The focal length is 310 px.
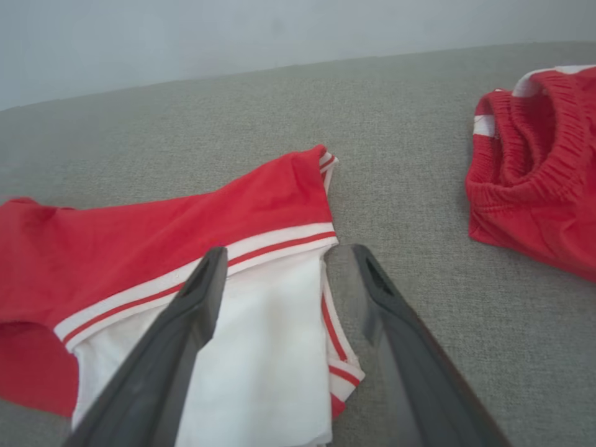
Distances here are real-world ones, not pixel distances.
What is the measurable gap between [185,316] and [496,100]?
204 millimetres

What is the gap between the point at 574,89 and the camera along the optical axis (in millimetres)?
143

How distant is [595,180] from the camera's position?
142 mm

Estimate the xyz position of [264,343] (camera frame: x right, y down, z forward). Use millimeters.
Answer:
(-17, 60, 152)

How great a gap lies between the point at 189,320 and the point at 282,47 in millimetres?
458

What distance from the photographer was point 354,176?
0.21 m

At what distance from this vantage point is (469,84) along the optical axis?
0.805 ft

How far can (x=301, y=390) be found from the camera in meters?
0.14

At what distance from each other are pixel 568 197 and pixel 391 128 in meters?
0.13

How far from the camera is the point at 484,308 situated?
0.491ft

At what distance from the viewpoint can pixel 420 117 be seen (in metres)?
0.23

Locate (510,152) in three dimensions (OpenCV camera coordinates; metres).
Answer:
(0.115, -0.038, 0.162)

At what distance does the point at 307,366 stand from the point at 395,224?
3.68 inches

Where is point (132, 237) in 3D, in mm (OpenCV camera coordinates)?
(-107, 9, 196)

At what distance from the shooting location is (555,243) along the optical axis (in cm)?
13.1

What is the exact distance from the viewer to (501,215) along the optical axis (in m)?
0.15

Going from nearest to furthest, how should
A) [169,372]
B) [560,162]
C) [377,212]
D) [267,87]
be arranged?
[169,372] < [560,162] < [377,212] < [267,87]

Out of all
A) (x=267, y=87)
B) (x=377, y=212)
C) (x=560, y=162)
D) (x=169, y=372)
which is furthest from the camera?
(x=267, y=87)

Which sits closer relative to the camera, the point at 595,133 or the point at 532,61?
the point at 595,133

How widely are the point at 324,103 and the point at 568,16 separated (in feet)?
1.22

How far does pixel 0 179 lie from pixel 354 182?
1.078 ft

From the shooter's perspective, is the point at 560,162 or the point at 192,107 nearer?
the point at 560,162
